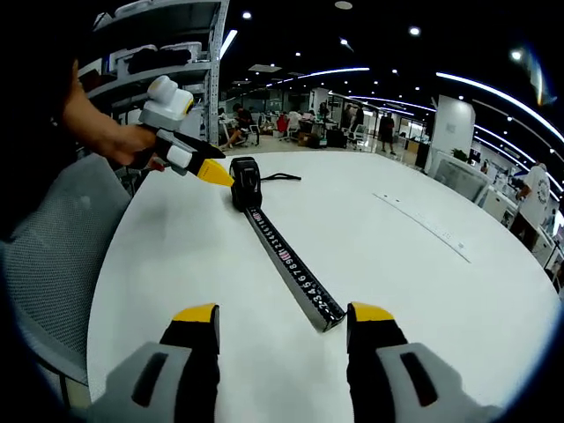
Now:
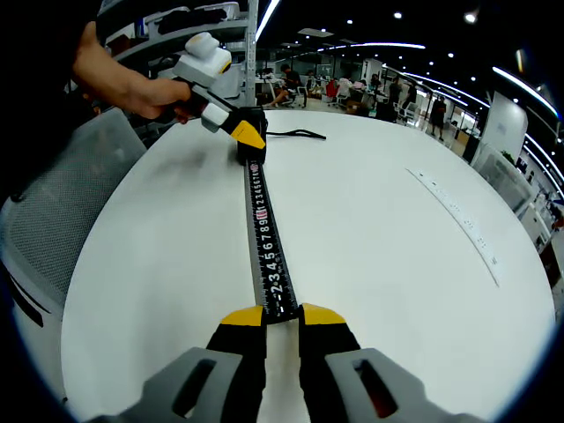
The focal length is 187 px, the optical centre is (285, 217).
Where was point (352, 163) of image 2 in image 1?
[328, 198]
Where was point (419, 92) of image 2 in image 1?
[365, 113]
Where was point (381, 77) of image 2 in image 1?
[328, 104]
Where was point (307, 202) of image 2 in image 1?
[308, 236]
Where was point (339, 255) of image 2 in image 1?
[346, 271]
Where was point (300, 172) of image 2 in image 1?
[291, 212]
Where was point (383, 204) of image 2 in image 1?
[364, 227]
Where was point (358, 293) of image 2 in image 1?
[369, 294]
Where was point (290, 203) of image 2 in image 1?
[294, 239]
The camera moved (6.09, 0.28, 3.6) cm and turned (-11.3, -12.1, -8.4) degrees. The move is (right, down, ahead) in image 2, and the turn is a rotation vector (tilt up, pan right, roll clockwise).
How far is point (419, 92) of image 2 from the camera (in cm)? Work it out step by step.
In image 1: (365, 113)
Lens distortion: too large to triangulate
Depth by eye ~ 363.4 cm
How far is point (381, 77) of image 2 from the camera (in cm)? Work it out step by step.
In image 1: (328, 104)
Lens distortion: too large to triangulate
Depth by eye ~ 396.5 cm
